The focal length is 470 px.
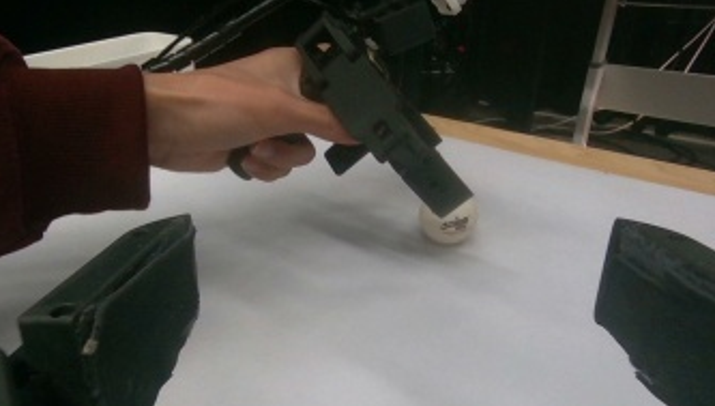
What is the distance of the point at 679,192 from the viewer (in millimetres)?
387

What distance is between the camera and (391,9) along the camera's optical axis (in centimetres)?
25.6

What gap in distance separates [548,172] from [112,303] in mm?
415

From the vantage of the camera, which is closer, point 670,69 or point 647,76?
point 647,76

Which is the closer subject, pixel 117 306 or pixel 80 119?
pixel 117 306

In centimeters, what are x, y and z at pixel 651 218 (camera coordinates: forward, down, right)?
(35.6, 1.2, 22.3)

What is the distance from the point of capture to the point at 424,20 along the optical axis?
0.26 meters

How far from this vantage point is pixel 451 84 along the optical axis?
209.1 cm

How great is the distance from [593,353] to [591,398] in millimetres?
30

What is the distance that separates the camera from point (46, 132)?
0.728 ft

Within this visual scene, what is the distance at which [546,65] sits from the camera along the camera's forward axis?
1.89 metres

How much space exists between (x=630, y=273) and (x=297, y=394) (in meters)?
0.19

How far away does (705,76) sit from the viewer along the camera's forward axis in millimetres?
1442

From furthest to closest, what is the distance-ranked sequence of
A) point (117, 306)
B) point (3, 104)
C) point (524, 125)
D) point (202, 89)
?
point (524, 125) > point (202, 89) > point (3, 104) > point (117, 306)

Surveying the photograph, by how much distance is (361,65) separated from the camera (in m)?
0.25

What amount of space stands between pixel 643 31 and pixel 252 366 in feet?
6.14

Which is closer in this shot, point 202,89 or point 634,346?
point 634,346

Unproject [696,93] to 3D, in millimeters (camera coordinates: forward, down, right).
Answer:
(1472, -341, 1058)

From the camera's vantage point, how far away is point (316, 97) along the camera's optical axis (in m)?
0.27

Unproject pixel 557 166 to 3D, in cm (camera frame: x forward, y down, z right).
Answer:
(43.4, -3.4, 18.4)

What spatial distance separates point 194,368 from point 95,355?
203mm

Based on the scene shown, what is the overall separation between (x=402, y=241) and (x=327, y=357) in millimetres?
116

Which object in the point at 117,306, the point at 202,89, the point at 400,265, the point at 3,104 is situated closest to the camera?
the point at 117,306
